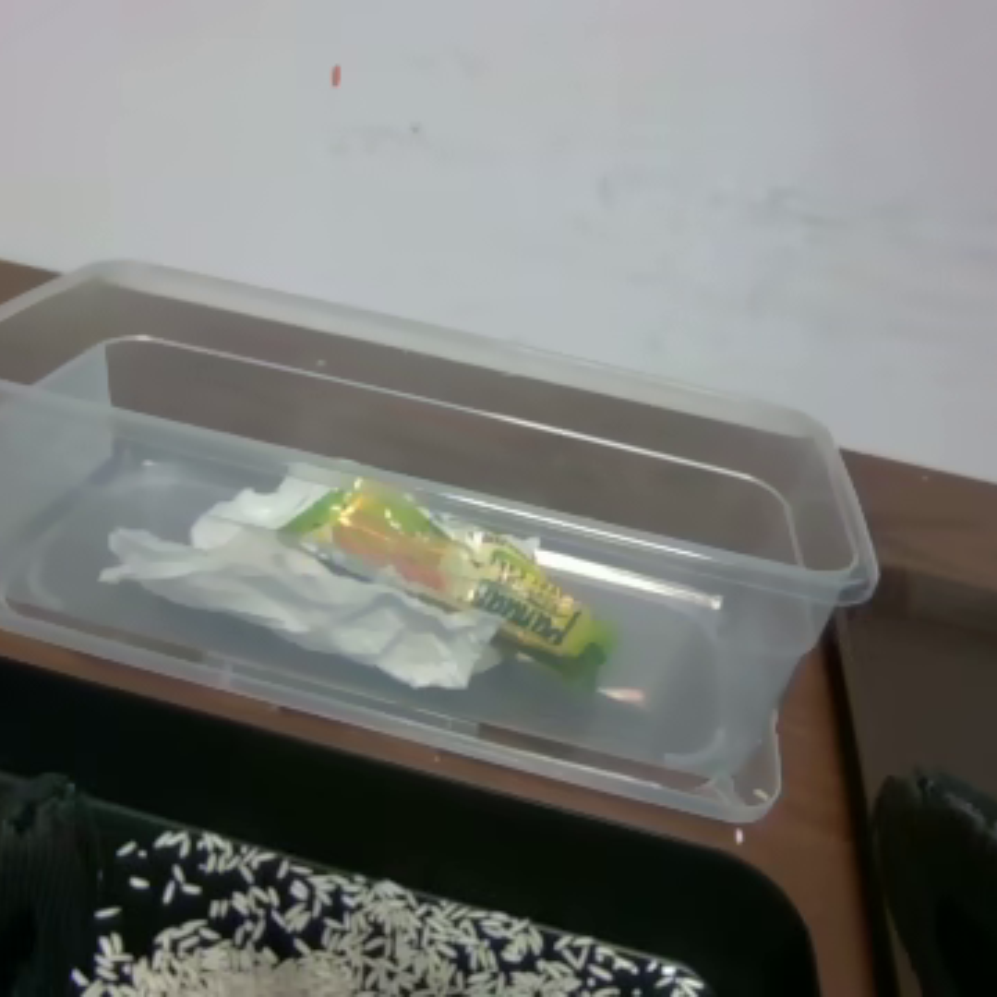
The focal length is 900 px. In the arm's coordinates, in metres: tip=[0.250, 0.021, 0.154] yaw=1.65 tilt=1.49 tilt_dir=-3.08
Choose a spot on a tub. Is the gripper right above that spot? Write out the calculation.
Tub: at (807, 497)
Spot straight below the gripper: below the image
Gap right in the image ~ 0.146 m
Gap up in the image ~ 0.239 m
Image right, in the arm's axes = (cos(yaw), sin(yaw)) = (cos(1.65), sin(1.65)) = (-0.079, 0.997)
Image up, in the arm's axes = (-sin(yaw), cos(yaw)) = (-0.997, -0.079)
Move = gap right * image right + gap up * image up = 0.146 * (-0.079, 0.997) + 0.239 * (-0.997, -0.079) = (-0.250, 0.127) m
Target = tip + move = (0.250, 0.021) + (-0.250, 0.127) = (0.000, 0.148) m
Distance to move = sqrt((-0.250)**2 + 0.127**2) = 0.280 m
Lined up (within 0.02 m)? 0.280 >= 0.02, so no
